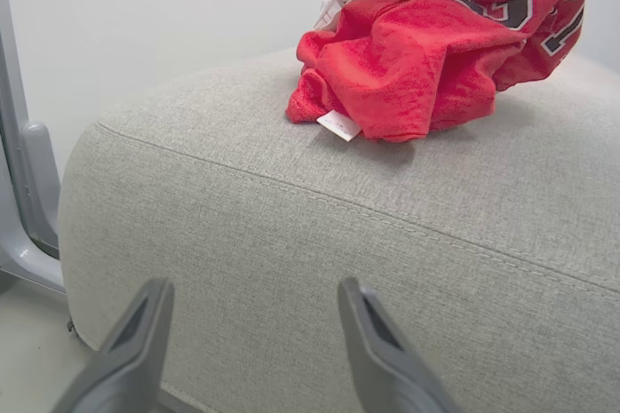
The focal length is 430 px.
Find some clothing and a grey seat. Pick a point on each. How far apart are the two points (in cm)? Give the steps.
Clothing: pixel (430, 41), depth ≈ 25.0 cm
Grey seat: pixel (501, 247), depth ≈ 23.3 cm
Offset across the image ≈ 12.5 cm
Depth offset = 25.0 - 23.3 = 1.7 cm
Distance = sqrt(offset across the image^2 + depth offset^2) = sqrt(12.5^2 + 1.7^2) = 12.6 cm
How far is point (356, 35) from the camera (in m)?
0.326
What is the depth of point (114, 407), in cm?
7.3
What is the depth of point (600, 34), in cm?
93.6
